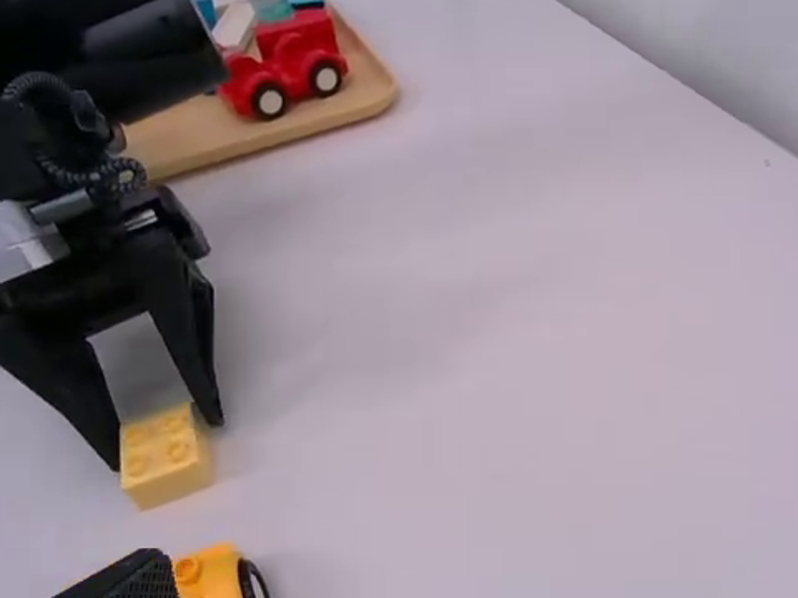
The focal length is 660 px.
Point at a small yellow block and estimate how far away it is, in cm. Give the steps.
Position in the image: (167, 467)
Opposite edges: (148, 418), (176, 497)
Span in pixels = √((176 − 148)² + (497 − 418)²) = 84 px
Real span ≈ 3.7 cm
Depth = focal length × real span / span in pixels = 660 × 3.7 / 84 = 29.1 cm
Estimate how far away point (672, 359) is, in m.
0.315
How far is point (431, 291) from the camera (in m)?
0.358
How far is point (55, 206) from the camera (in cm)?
22.7
